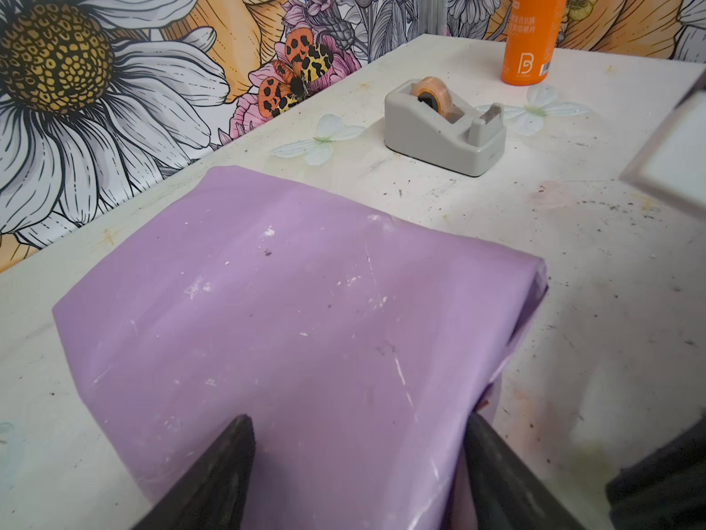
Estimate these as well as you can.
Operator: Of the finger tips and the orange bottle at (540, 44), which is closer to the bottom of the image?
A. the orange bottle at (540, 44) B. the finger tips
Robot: B.
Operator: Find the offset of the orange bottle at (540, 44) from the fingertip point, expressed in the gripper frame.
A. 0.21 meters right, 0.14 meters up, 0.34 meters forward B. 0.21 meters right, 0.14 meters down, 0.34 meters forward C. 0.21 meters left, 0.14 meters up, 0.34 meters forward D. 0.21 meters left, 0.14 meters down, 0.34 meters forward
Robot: A.
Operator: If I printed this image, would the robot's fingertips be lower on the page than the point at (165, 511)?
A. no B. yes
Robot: A.
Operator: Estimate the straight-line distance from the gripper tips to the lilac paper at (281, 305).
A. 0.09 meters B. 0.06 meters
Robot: B.
